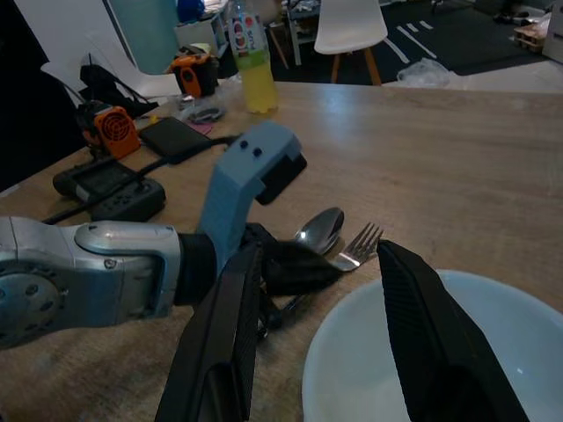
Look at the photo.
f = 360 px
The surface at [201, 259] has a depth from the camera of 21.7 centimetres.
The camera is separated from the surface at [291, 276] by 24.3 centimetres.
The distance from the surface at [499, 159] to the surface at [470, 121] is 9.4 centimetres.
